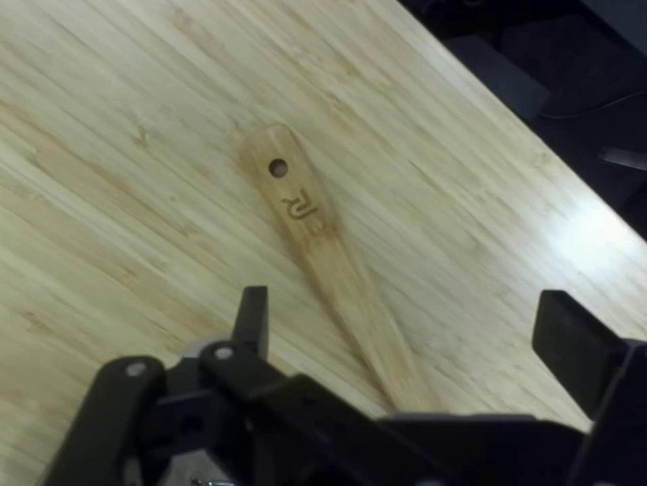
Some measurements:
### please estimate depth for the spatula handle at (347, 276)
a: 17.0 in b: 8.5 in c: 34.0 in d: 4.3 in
b

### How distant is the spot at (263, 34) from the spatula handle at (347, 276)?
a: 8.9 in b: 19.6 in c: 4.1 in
c

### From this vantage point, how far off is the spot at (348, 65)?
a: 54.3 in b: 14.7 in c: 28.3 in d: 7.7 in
d

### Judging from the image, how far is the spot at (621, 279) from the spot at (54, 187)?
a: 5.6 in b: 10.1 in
b

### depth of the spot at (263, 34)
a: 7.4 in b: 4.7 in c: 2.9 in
a

